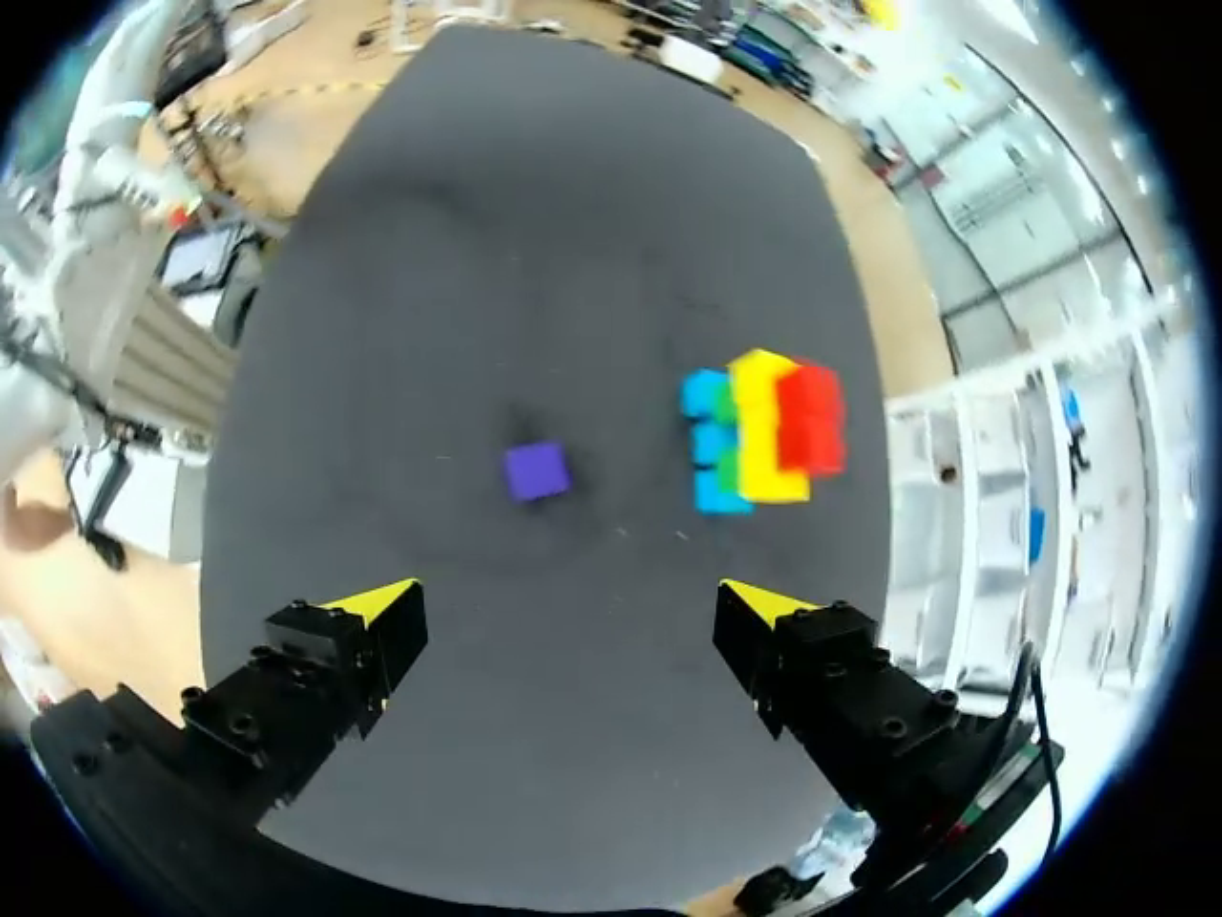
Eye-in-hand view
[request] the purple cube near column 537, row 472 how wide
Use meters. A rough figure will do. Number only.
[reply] 0.03
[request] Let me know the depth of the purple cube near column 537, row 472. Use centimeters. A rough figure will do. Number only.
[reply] 23
